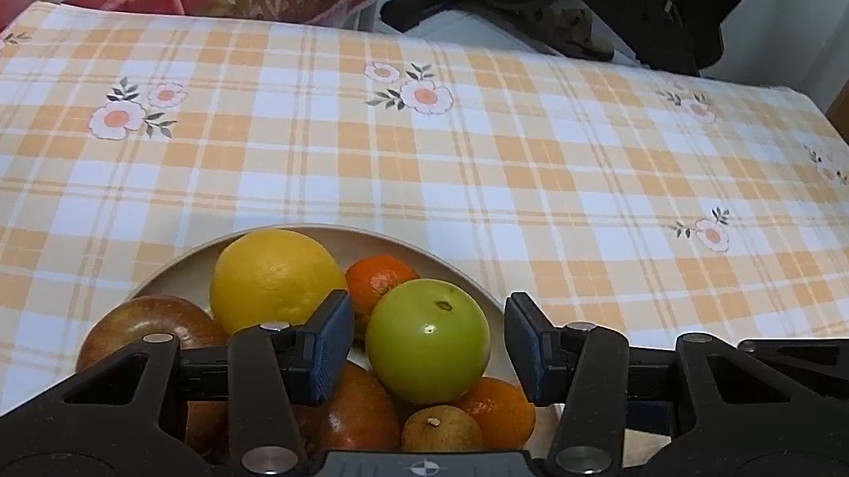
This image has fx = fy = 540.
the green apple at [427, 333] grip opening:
46 millimeters
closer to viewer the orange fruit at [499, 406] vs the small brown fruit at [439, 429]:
The small brown fruit
